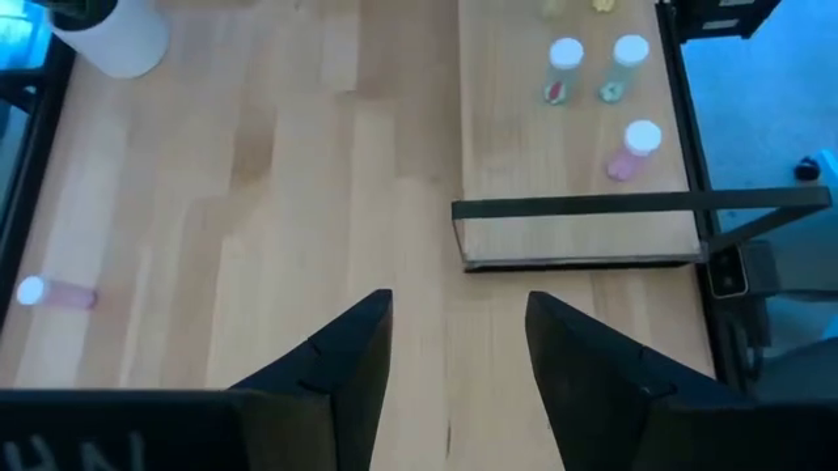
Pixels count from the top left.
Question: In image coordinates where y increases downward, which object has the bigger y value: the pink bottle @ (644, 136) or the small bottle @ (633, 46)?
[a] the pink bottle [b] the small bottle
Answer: [a]

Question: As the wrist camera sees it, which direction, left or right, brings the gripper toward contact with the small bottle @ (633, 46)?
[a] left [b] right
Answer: [b]

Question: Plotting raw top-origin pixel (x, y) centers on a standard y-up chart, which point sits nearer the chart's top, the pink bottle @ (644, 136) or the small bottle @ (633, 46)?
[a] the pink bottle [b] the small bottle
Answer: [a]

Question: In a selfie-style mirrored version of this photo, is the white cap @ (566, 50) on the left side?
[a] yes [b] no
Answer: [a]

